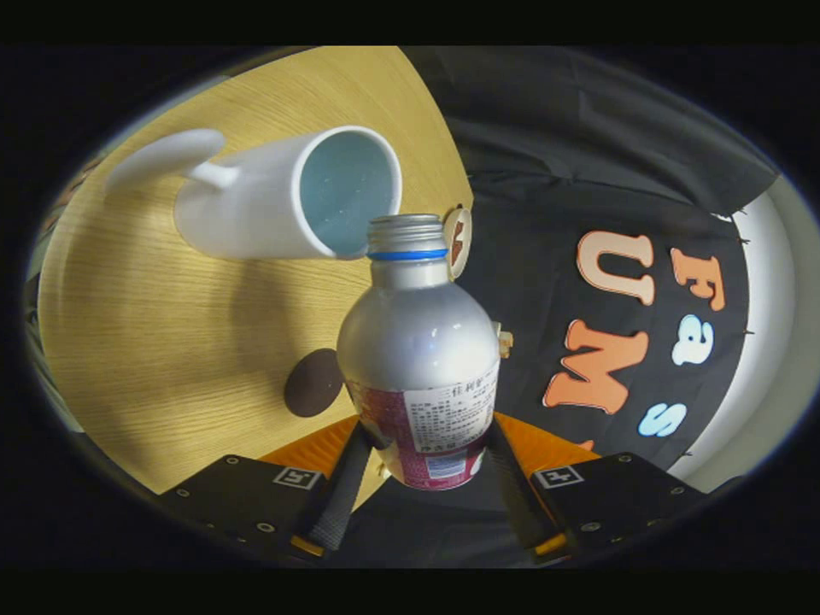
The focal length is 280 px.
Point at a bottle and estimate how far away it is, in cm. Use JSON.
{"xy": [419, 357], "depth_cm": 9.1}
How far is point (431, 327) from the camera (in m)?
0.093
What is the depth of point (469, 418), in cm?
10.7
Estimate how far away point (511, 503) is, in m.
0.078
